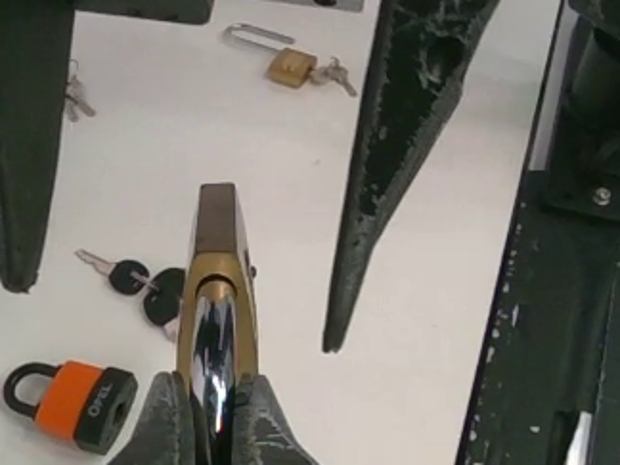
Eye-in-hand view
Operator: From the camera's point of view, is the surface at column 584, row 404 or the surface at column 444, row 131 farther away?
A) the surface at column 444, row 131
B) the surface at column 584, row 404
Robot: A
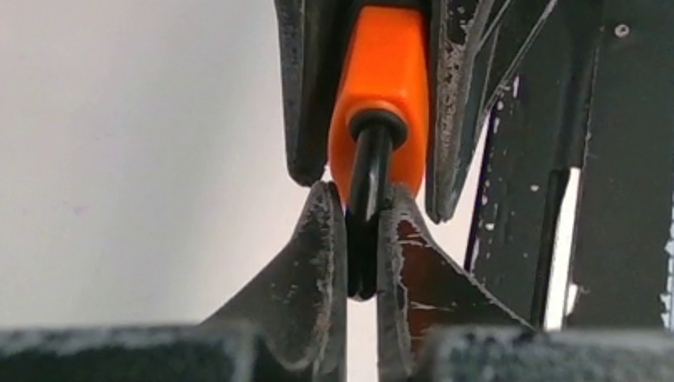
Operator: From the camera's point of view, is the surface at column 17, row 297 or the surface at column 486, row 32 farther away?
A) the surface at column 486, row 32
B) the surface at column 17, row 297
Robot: B
